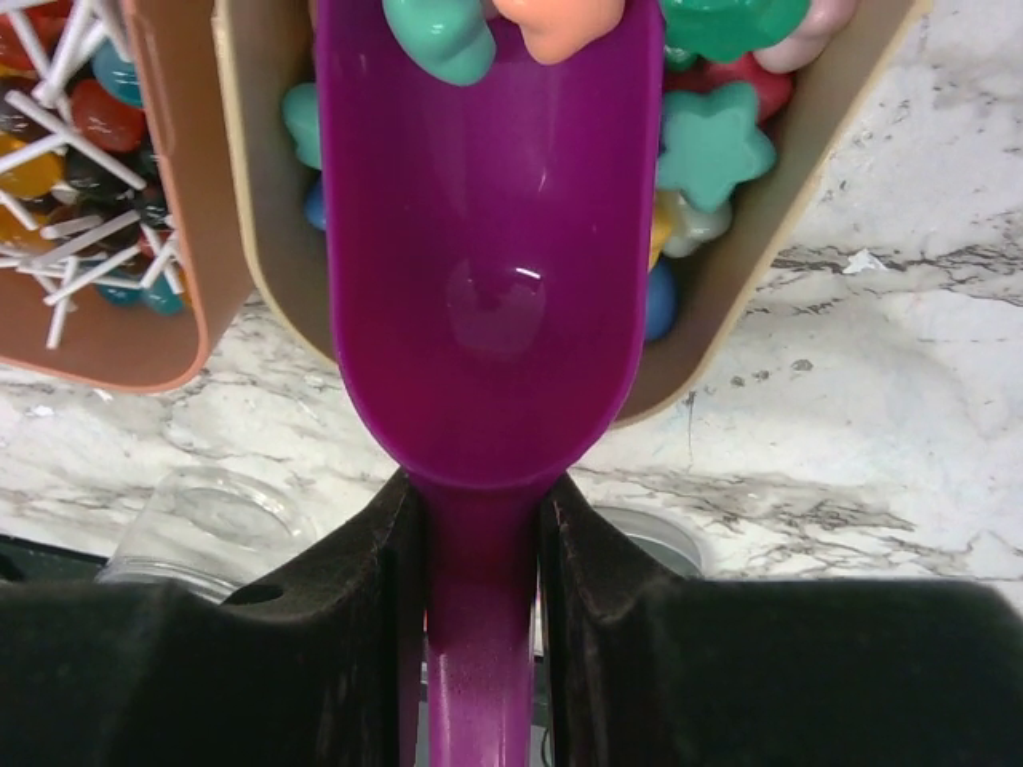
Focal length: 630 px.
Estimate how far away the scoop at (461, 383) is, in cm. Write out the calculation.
Physical size ≈ 5.4 cm
Edge pixels: (347, 383), (628, 383)
Size in pixels = 628 − 347 = 281 px
Depth = focal length × physical size ÷ size in pixels = 630 × 5.4 ÷ 281 = 12.1 cm
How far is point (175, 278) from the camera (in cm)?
16.5
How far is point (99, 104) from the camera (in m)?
0.131
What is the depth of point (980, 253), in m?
0.152
